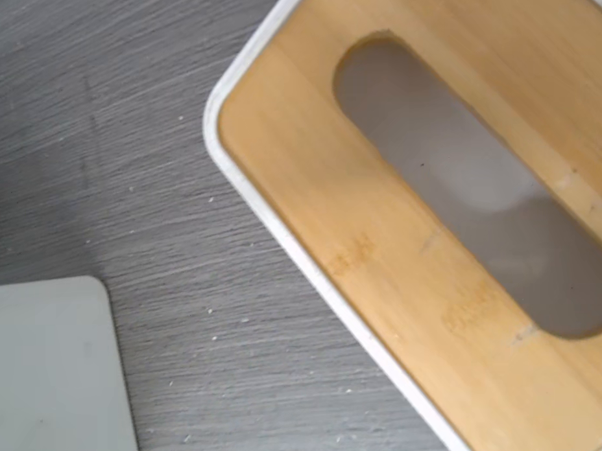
Given 100 mm, is the spot at pixel <226, 408> nearer the camera than that?
Options: Yes | No
Answer: No
The spot at pixel <226, 408> from the spot at pixel <66, 207>, distance?
Options: 103 mm | 155 mm
Answer: 155 mm
The spot at pixel <189, 370>: more than 100 mm from the lens or not?
Options: Yes | No
Answer: Yes
I need to know which of the spot at pixel <66, 207> and the spot at pixel <243, 428> is farther from the camera.
Options: the spot at pixel <66, 207> | the spot at pixel <243, 428>
Answer: the spot at pixel <66, 207>
ok so the spot at pixel <591, 85> and the spot at pixel <74, 202>, which one is further away from the camera in this shot
Options: the spot at pixel <591, 85> | the spot at pixel <74, 202>
Answer: the spot at pixel <74, 202>
Estimate depth: the spot at pixel <170, 126>.
Options: 53 mm | 115 mm | 24 mm | 250 mm
Answer: 250 mm
